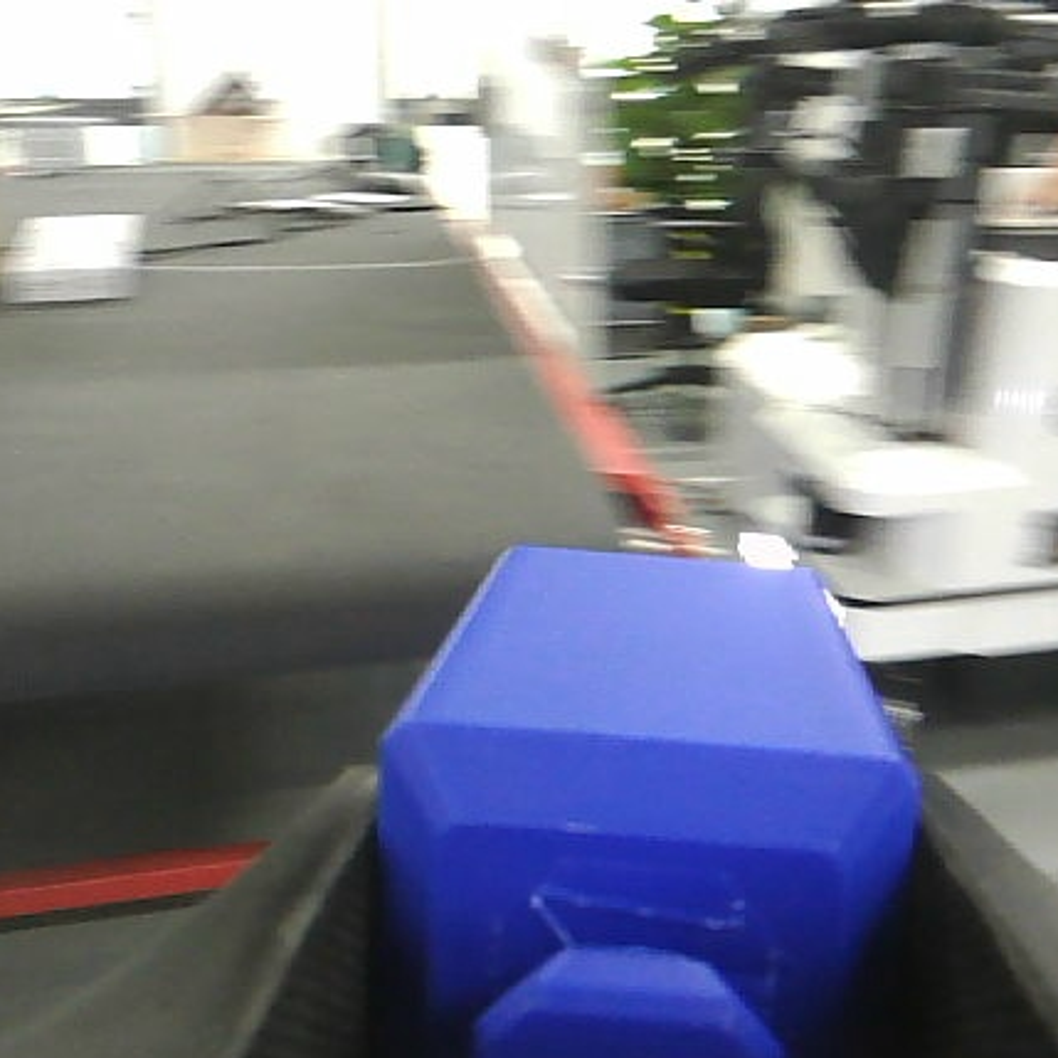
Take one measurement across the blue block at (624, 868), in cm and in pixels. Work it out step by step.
Real size ≈ 4.2 cm
Edge pixels: (381, 862), (906, 877)
Apparent size = √((906 − 381)² + (877 − 862)²) = 525 px
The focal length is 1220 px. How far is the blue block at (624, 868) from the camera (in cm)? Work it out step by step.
Distance from the camera = focal length × real size / apparent size = 1220 × 4.2 / 525 = 9.8 cm
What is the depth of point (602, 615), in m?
0.124
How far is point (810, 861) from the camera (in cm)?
9.3
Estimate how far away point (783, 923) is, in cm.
9.4
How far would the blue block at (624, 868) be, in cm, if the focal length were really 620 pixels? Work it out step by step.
Distance from the camera = focal length × real size / apparent size = 620 × 4.2 / 525 = 5.0 cm
